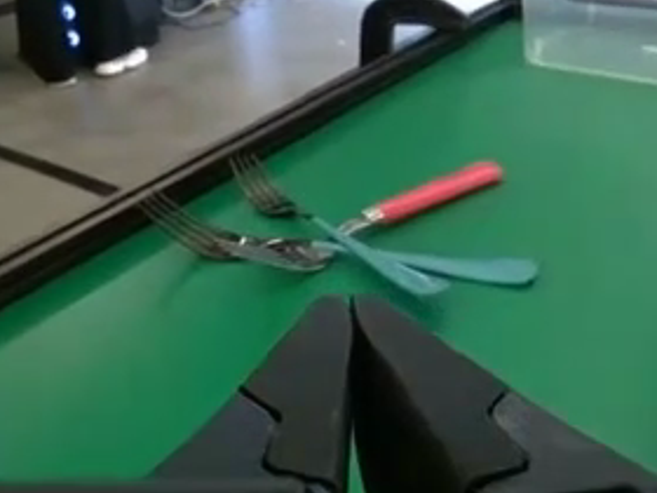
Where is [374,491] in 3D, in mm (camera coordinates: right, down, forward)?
(5, 28, 91)

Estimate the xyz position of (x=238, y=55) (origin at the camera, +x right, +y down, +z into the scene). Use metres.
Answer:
(-0.433, -0.910, 3.544)

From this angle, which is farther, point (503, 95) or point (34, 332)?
point (503, 95)

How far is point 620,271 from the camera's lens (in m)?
0.383

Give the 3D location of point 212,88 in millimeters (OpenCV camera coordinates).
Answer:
(-497, -674, 3172)

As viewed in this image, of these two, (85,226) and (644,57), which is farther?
(644,57)

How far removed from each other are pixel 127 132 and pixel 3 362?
2566mm

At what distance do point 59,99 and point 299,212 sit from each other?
2.980m

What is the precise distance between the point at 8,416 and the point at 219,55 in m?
3.424

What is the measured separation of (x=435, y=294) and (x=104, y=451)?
0.167 metres

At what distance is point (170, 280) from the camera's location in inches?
15.17

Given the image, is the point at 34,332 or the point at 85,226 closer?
the point at 34,332

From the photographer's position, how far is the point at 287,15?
4.067 meters

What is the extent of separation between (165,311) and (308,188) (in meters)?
0.140

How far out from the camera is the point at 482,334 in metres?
0.342

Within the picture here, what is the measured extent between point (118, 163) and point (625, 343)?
2.400 m

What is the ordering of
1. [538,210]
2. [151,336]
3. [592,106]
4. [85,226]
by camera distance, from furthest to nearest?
[592,106] → [538,210] → [85,226] → [151,336]

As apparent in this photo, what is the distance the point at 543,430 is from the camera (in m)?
0.069

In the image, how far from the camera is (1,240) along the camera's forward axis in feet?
7.034

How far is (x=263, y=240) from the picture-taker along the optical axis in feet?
1.344

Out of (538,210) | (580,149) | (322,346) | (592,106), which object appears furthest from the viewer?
(592,106)

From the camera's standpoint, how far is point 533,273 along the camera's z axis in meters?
0.377

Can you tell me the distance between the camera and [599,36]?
0.602 meters
